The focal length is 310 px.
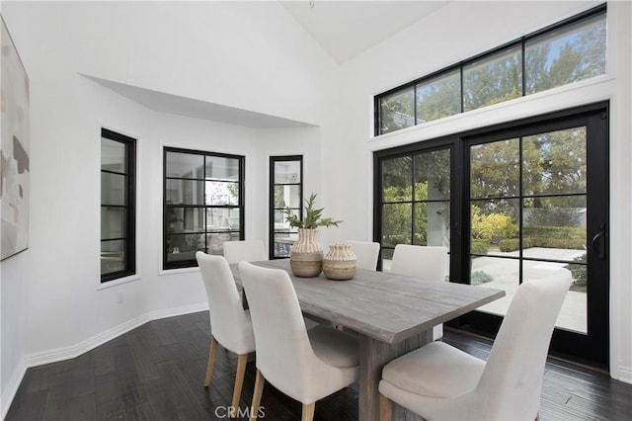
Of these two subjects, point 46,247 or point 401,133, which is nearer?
point 46,247

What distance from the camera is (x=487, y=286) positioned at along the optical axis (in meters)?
3.02

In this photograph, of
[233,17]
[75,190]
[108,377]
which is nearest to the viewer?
[108,377]

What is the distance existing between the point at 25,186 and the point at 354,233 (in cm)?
332

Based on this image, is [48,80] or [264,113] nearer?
[48,80]

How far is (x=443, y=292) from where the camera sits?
175 centimetres

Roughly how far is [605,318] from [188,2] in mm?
4728

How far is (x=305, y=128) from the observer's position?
436 centimetres

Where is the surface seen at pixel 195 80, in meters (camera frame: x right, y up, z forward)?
(-1.30, 1.39, 3.33)

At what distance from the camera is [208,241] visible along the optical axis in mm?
4145

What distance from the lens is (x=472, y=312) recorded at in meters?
3.10

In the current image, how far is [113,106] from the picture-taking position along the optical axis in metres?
3.08

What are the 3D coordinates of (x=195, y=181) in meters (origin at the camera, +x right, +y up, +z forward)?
(-1.57, 0.38, 4.04)

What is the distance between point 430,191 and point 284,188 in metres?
2.01

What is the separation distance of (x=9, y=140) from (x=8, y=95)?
10.9 inches

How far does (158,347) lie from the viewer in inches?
110

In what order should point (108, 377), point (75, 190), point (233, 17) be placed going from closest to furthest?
point (108, 377)
point (75, 190)
point (233, 17)

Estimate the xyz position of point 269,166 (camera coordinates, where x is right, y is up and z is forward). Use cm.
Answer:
(-67, 63, 443)

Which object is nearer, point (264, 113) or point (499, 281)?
point (499, 281)

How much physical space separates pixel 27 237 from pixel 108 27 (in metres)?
1.96

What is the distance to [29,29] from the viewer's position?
8.23 ft

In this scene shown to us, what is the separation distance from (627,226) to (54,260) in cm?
441

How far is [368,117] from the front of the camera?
4.08m
